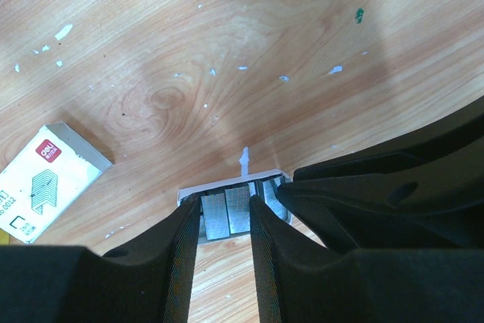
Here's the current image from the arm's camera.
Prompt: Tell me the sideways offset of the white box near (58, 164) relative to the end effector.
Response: Approximately 2.9 inches to the left.

